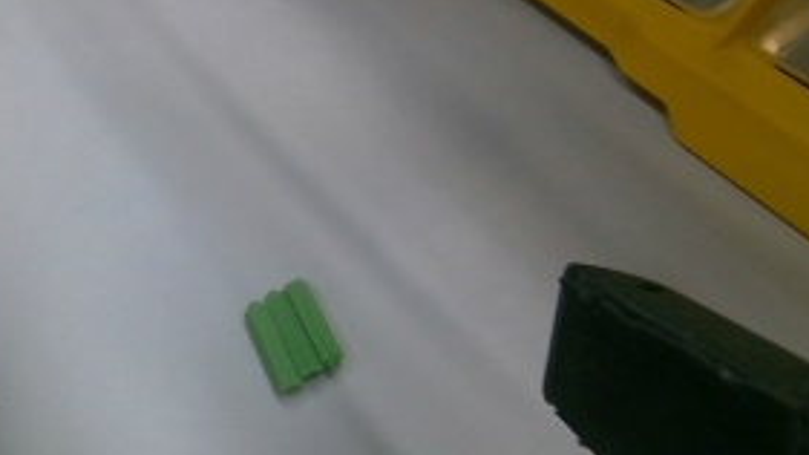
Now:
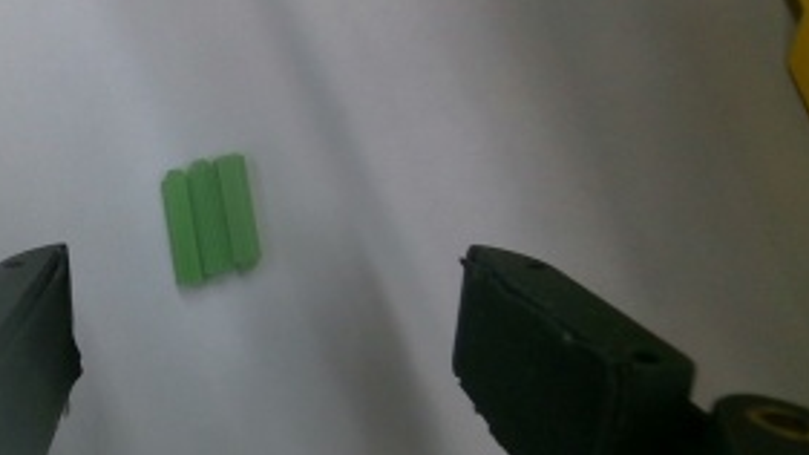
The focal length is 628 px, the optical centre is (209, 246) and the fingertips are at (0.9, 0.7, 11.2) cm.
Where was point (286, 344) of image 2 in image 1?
[387, 430]
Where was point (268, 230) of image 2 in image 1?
[342, 336]
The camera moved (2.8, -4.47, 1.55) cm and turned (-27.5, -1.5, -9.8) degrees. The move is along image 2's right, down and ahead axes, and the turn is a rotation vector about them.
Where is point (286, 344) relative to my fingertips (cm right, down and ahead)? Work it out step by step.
Same point in image 1: (387, 430)
Lens distortion: small
Without the rotation = (387, 430) rotated by (27.5, 1.5, 9.8) degrees = (392, 152)
Disparity in y = 152 − 344 = -192 px
Pixels from centre = 152 − 246 = -94 px
Depth = (focal length × move down − pixels from centre × move ahead) / disparity = (628 × (-4.47) − (-94) × 1.55) / (-192) = (-2807.16 − (-145.7)) / (-192) = -2661.46 / (-192) = 13.9 cm
Right of the camera = (x − centre x) × depth / focal length = (286 − 209) × 13.9 / 628 = 1.7 cm
Down from the camera = (y − centre y) × depth / focal length = (344 − 246) × 13.9 / 628 = 2.2 cm
From the fingertips = (right, down, depth) − fingertips = (1.7, 2.2, 13.9) − (0.9, 0.7, 11.2) = (0.8, 1.5, 2.7) cm
Is that point where the fingertips would close? no
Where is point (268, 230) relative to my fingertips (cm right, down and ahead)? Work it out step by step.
Same point in image 1: (342, 336)
Lens distortion: small
Without the rotation = (342, 336) rotated by (27.5, 1.5, 9.8) degrees = (374, 52)
Disparity in y = 52 − 230 = -178 px
Pixels from centre = 52 − 246 = -194 px
Depth = (focal length × move down − pixels from centre × move ahead) / disparity = (628 × (-4.47) − (-194) × 1.55) / (-178) = (-2807.16 − (-300.7)) / (-178) = -2506.46 / (-178) = 14.1 cm
Right of the camera = (x − centre x) × depth / focal length = (268 − 209) × 14.1 / 628 = 1.3 cm
Down from the camera = (y − centre y) × depth / focal length = (230 − 246) × 14.1 / 628 = -0.4 cm
From the fingertips = (right, down, depth) − fingertips = (1.3, -0.4, 14.1) − (0.9, 0.7, 11.2) = (0.4, -1.1, 2.9) cm
Is that point where the fingertips would close? no
